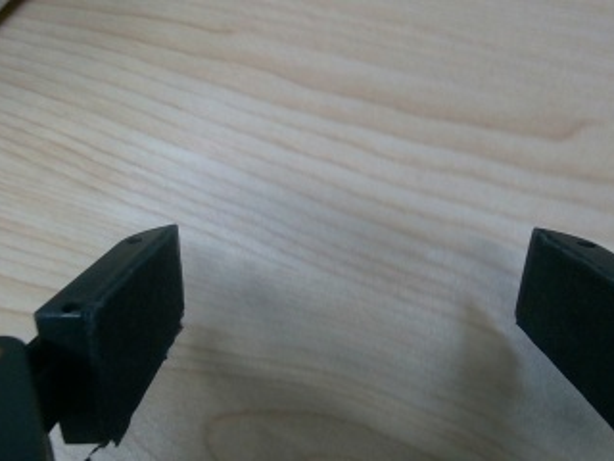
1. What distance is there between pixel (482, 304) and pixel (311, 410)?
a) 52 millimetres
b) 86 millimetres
a
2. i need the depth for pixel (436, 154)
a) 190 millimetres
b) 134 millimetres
b
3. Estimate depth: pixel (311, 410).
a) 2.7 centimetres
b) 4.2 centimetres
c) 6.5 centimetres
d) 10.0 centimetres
d
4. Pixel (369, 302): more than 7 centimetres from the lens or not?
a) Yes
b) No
a
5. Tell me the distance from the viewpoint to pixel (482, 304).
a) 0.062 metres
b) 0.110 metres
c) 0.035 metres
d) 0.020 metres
b
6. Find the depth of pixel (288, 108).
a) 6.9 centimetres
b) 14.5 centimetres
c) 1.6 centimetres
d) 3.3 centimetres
b
